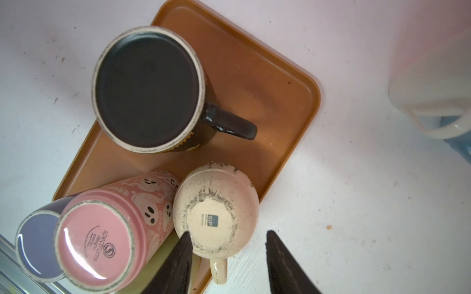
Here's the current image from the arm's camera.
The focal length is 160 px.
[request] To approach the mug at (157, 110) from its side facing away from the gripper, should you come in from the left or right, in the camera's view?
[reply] left
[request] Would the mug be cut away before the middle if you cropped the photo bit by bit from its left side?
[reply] yes
